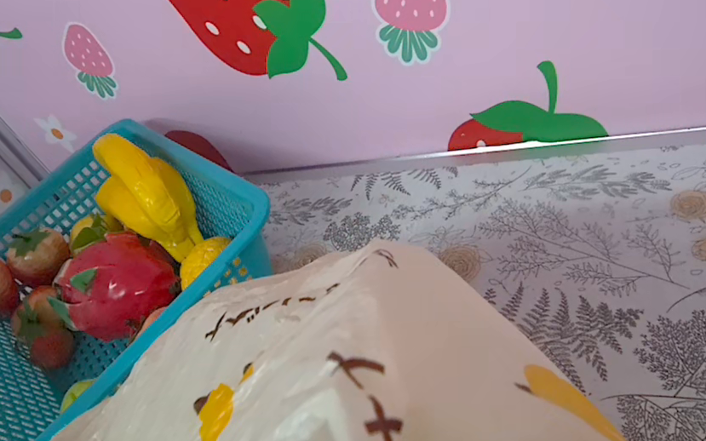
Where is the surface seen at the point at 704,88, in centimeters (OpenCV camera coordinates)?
(28.2, -10.0, 46.1)

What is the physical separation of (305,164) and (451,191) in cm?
21.1

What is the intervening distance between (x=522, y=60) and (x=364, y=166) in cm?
19.4

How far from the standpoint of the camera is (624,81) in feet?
1.567

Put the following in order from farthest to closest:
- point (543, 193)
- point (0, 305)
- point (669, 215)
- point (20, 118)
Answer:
point (20, 118)
point (0, 305)
point (543, 193)
point (669, 215)

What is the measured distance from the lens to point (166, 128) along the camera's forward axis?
2.335 feet

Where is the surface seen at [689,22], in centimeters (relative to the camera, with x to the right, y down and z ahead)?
(25.2, -14.0, 42.8)

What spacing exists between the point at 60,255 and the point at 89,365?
0.402ft

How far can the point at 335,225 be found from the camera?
1.846 feet

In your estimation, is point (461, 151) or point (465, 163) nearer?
point (465, 163)

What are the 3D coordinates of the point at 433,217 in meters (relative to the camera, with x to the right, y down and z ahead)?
(0.072, -0.003, 0.515)

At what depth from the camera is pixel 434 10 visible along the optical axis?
0.489m

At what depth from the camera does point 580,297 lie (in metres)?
0.408

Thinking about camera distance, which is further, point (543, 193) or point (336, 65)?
point (336, 65)

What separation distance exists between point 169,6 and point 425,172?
0.306 m

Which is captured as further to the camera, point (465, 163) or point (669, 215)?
point (465, 163)

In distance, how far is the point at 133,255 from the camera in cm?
52.0

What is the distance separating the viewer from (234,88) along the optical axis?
62.9 cm

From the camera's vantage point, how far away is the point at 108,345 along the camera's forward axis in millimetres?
571

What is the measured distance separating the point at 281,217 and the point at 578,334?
32.1 cm

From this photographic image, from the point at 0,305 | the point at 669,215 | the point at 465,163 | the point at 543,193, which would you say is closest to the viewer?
the point at 669,215

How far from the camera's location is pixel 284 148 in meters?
0.667

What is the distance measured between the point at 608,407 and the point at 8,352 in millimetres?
530
